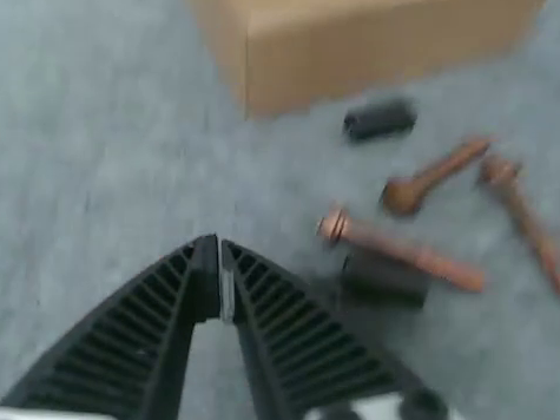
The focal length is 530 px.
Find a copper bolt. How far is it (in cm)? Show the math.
Position in the image: (336, 228)
Edges: (323, 219), (481, 288)
Apparent size = sqrt((481 - 323)^2 + (288 - 219)^2) = 172 px
Real size ≈ 7.3 cm
Depth = focal length * real size / apparent size = 530 * 7.3 / 172 = 22.5 cm
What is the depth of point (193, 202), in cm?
26.6
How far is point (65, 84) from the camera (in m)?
0.32
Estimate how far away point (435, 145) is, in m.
0.29
